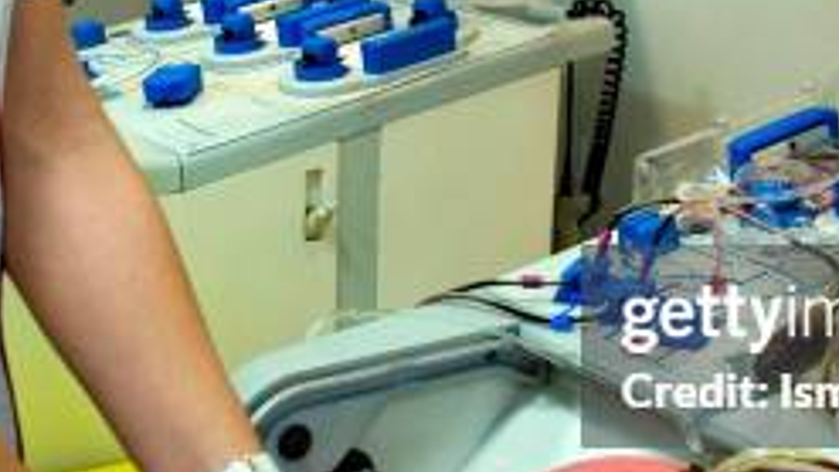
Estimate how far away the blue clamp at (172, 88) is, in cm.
173.6
